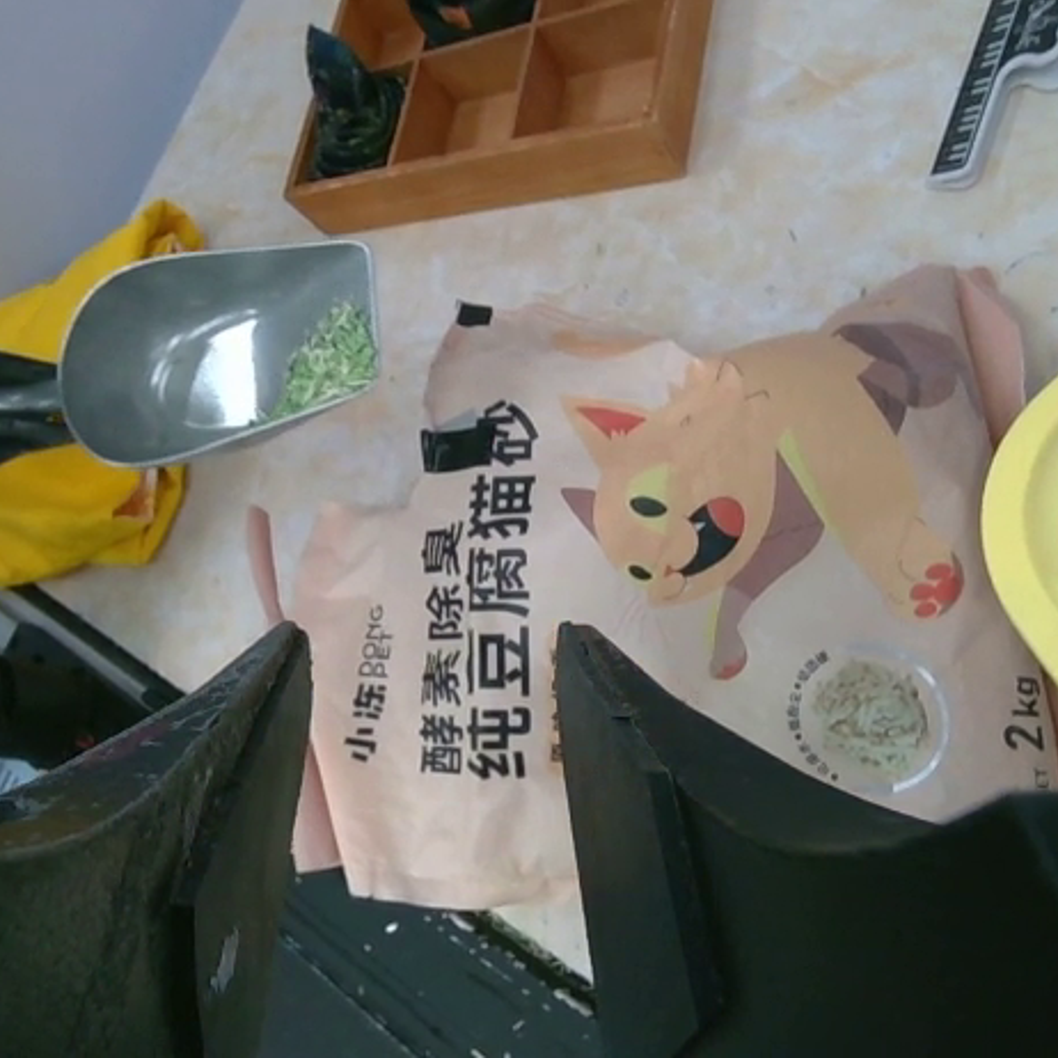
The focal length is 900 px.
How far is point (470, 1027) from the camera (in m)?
0.401
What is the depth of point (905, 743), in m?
0.303
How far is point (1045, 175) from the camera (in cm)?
39.2
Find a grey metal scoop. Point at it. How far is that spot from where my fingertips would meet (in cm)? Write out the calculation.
Where the fingertips would meet: at (437, 637), depth ≈ 14.9 cm
Grey metal scoop: at (177, 349), depth ≈ 37.1 cm
Forward = object depth - fingertip depth = 37.1 - 14.9 = 22.2 cm
Right of the fingertips ≈ -11.3 cm
Down from the fingertips ≈ -8.9 cm
Distance = sqrt(forward^2 + right^2 + down^2) = sqrt(22.2^2 + (-11.3)^2 + (-8.9)^2) = 26.5 cm
